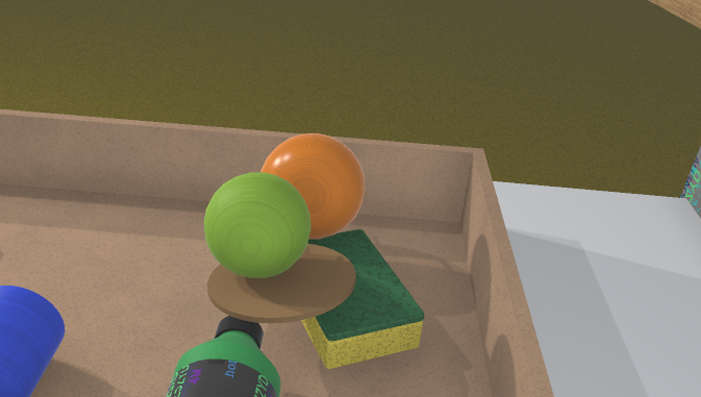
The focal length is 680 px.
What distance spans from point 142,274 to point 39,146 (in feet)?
0.571

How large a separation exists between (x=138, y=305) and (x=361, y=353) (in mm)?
171

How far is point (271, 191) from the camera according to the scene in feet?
1.407

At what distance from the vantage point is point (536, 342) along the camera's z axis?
38.9cm

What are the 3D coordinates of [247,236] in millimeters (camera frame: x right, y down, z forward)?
(-64, 23, 421)

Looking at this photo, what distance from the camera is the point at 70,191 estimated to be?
62.0cm

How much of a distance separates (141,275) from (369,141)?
0.222 m

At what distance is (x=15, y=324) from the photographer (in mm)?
391

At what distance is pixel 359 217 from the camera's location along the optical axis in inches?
24.42

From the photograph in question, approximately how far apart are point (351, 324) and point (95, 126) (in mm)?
302

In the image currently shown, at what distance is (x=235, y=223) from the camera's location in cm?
42.1

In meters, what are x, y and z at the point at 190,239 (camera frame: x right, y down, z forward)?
(-0.136, 0.034, 0.570)

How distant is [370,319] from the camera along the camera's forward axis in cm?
45.4

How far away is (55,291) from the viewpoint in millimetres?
500

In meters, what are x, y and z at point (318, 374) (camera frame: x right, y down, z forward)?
(-0.022, 0.118, 0.450)

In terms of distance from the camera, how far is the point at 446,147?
1.947 ft
